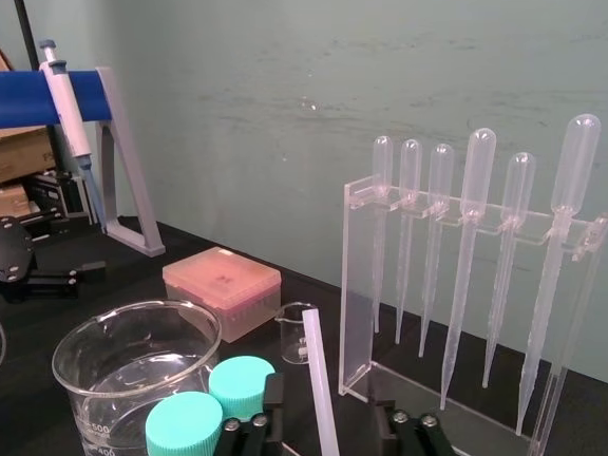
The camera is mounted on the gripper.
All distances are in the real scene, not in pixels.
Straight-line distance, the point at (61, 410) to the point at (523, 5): 69 centimeters.
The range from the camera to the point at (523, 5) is 55 centimeters.
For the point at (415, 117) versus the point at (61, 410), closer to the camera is the point at (61, 410).
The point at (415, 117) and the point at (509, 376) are 44 centimeters apart.
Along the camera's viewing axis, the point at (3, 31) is 184 centimeters out.
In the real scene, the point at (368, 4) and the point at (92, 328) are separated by 65 centimeters, point to point.
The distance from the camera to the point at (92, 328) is 26 centimeters.
